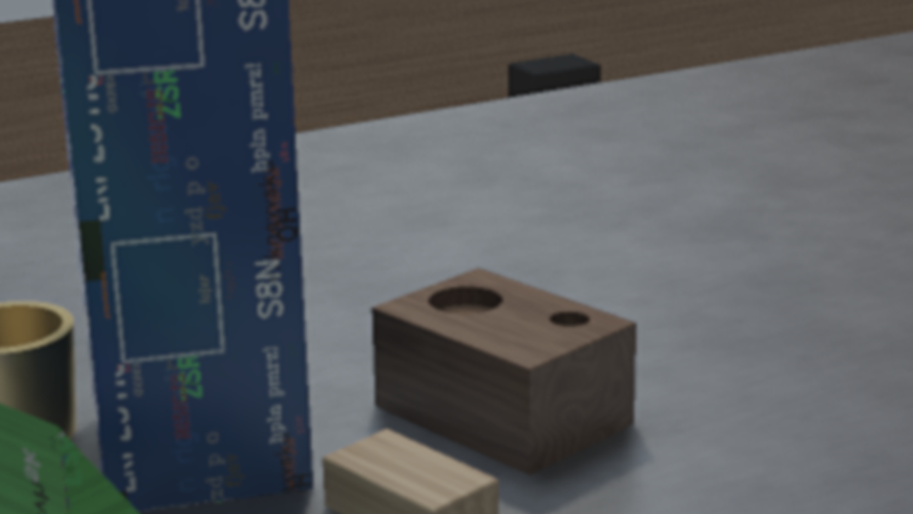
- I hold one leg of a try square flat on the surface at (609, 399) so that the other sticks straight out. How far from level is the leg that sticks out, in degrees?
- about 0 deg
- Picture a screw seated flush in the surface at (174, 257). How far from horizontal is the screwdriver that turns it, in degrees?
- about 0 deg
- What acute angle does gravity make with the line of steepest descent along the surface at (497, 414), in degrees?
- about 0 deg
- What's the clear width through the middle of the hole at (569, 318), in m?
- about 0.02 m
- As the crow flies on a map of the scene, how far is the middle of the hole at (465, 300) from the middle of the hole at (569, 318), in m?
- about 0.05 m
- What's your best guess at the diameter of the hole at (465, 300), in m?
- about 0.04 m
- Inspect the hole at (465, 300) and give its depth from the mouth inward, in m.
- about 0.01 m
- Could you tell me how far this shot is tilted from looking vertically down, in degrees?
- about 69 deg
